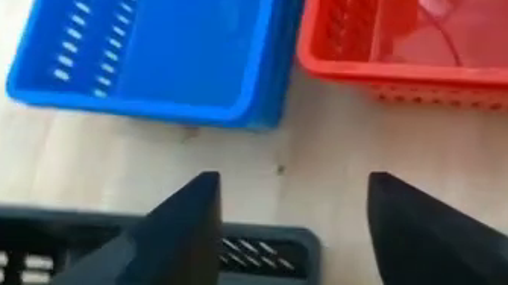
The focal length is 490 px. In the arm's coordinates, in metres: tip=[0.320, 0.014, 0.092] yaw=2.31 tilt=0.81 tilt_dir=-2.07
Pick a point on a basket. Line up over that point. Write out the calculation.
Basket: at (263, 249)
Where the gripper would land: (358, 254)
Offset right in the picture ≈ -0.028 m
Offset up in the picture ≈ -0.002 m
Picture right, in the arm's axes = (cos(yaw), sin(yaw)) = (cos(2.31), sin(2.31)) = (-0.674, 0.739)
Picture up, in the arm's axes = (-sin(yaw), cos(yaw)) = (-0.739, -0.674)
Move = offset right × picture right + offset up × picture up = -0.028 × (-0.674, 0.739) + (-0.002) × (-0.739, -0.674) = (0.020, -0.019) m
New position = tip + move = (0.320, 0.014) + (0.020, -0.019) = (0.340, -0.005) m
Distance to move = √(0.020² + (-0.019)²) = 0.028 m
Lined up before moving (within 0.02 m)? 0.028 ≥ 0.02, so no
